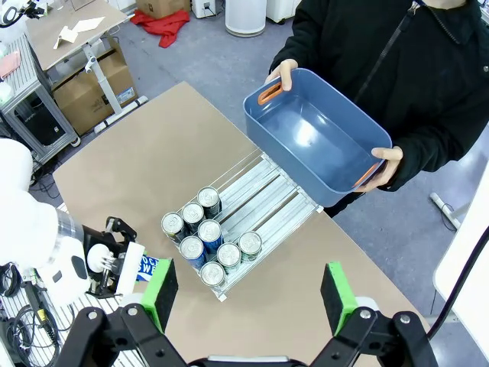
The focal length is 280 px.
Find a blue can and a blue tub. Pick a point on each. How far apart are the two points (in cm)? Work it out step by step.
Blue can: at (209, 232), depth ≈ 58.7 cm
Blue tub: at (309, 128), depth ≈ 63.8 cm
Difference across the image ≈ 33.5 cm
Depth difference = 63.8 - 58.7 = 5.1 cm
Total distance = sqrt(difference across the image^2 + depth difference^2) = sqrt(33.5^2 + 5.1^2) = 33.9 cm
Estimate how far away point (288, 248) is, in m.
0.716
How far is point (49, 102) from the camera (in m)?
1.371
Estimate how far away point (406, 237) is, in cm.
167.0
